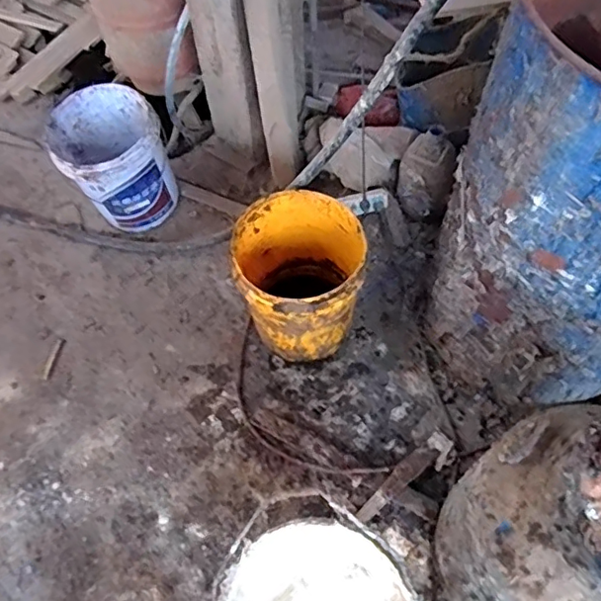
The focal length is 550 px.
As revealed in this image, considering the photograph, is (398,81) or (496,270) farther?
(398,81)

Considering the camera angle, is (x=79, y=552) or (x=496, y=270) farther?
(x=79, y=552)

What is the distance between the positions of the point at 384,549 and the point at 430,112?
4.003ft

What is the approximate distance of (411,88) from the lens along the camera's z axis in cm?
154.5

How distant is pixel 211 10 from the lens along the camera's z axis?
4.434 feet

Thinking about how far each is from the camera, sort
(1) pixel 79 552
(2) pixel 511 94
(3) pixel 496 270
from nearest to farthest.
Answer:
(2) pixel 511 94, (3) pixel 496 270, (1) pixel 79 552

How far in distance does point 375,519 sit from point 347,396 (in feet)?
0.974

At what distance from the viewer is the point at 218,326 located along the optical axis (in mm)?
1505

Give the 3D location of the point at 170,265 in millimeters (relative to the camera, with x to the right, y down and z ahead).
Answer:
(-376, -102, 1593)

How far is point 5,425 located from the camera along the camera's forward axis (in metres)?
1.367

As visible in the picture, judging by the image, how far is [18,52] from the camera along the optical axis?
6.610 ft

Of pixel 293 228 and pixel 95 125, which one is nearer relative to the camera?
pixel 293 228

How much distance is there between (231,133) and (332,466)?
39.37 inches

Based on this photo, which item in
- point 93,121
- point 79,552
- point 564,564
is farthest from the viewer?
point 93,121

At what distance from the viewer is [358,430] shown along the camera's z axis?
1.346 metres

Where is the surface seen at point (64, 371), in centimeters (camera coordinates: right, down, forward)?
(-61.5, 18.4, 143.5)

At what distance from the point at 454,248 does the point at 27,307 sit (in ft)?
3.715

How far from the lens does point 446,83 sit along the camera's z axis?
152.3 centimetres

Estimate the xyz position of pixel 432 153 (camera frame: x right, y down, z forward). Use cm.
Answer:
(34.5, -38.4, 144.1)

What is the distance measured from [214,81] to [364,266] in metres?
0.759

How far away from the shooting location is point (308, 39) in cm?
169.2

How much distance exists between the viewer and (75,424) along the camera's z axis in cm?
137.3

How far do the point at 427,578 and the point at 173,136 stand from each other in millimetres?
1404
